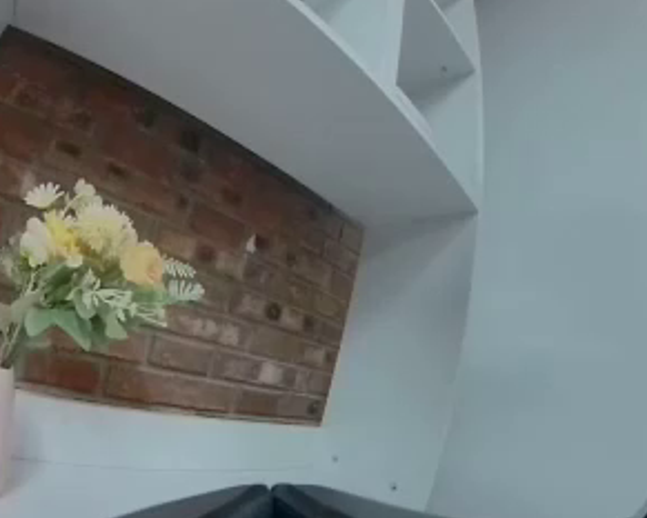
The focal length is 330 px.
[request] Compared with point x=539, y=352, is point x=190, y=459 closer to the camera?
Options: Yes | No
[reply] Yes
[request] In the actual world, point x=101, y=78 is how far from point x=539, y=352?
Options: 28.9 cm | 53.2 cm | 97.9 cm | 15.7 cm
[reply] 97.9 cm
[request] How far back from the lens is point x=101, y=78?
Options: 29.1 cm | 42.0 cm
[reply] 42.0 cm
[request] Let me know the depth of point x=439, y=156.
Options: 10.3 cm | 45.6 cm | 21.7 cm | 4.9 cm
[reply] 45.6 cm
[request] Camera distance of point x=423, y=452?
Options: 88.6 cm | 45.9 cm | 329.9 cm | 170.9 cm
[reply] 45.9 cm
